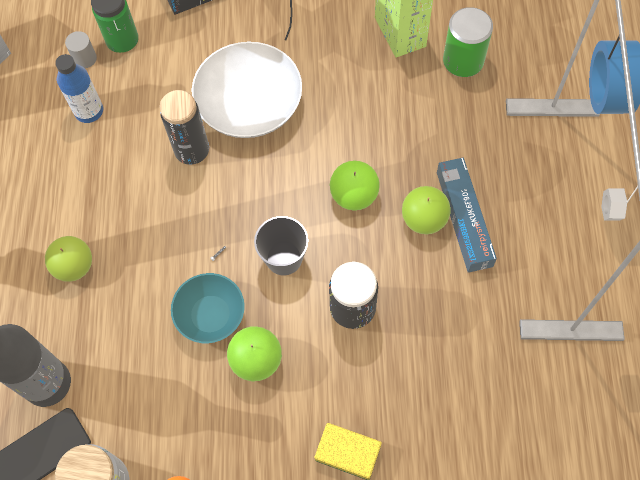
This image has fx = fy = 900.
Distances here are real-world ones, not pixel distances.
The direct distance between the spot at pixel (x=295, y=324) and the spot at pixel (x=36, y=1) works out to 81 cm.
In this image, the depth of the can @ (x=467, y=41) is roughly 151 cm.
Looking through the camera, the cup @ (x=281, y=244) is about 149 cm away.
